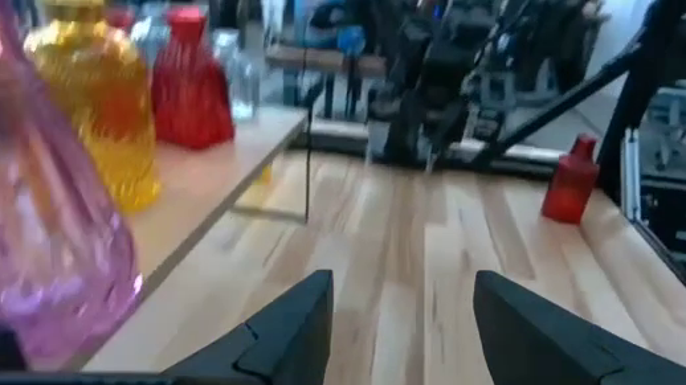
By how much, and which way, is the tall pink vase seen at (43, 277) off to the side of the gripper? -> That's 0.133 meters left.
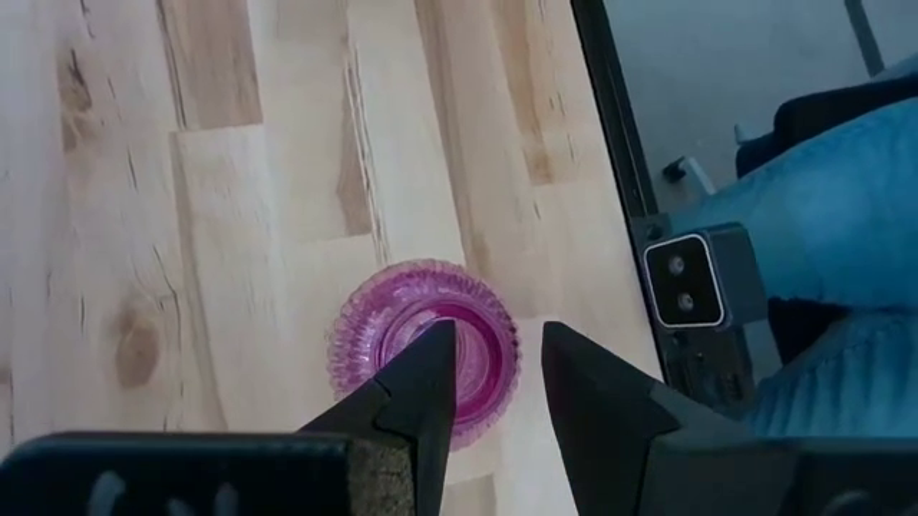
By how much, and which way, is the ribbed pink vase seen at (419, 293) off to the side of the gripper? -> That's 0.023 meters left.
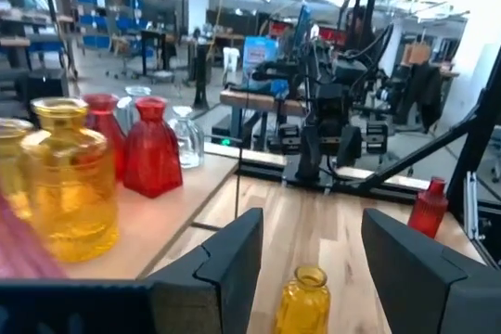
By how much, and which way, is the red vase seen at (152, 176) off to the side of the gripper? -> That's 0.173 meters left.
